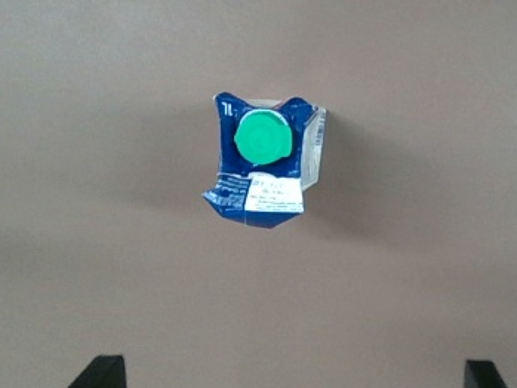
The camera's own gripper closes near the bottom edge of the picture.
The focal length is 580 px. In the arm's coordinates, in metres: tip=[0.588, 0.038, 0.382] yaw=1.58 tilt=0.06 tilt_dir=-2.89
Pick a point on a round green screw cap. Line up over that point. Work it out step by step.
Round green screw cap: pixel (264, 134)
Spot straight below the gripper: (329, 204)
Error right in the image ≈ -0.033 m
Error up in the image ≈ 0.068 m
Image right, in the arm's axes = (cos(yaw), sin(yaw)) = (cos(1.58), sin(1.58)) = (-0.009, 1.000)
Image up, in the arm's axes = (-sin(yaw), cos(yaw)) = (-1.000, -0.009)
Move = error right × image right + error up × image up = -0.033 × (-0.009, 1.000) + 0.068 × (-1.000, -0.009) = (-0.068, -0.034) m
Target = tip + move = (0.588, 0.038) + (-0.068, -0.034) = (0.520, 0.004) m
Distance to move = √((-0.068)² + (-0.034)²) = 0.076 m
Lined up to begin with (within 0.02 m)? 0.076 ≥ 0.02, so no
